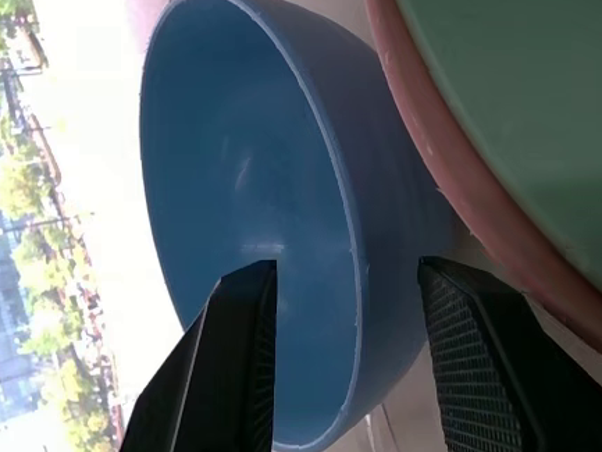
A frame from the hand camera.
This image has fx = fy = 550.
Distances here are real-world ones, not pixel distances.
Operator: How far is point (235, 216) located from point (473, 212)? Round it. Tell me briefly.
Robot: Close to 6 inches.
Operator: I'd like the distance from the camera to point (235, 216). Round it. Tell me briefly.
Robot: Looks like 8 inches.
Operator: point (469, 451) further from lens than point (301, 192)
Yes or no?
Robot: No.
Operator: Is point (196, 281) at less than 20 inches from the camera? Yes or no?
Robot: Yes.
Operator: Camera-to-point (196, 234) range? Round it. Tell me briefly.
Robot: Roughly 8 inches.
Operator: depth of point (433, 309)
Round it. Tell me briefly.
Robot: Around 4 inches.
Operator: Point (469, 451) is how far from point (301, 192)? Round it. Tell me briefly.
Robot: Close to 5 inches.
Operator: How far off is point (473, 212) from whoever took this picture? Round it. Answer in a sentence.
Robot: That's 3 inches.
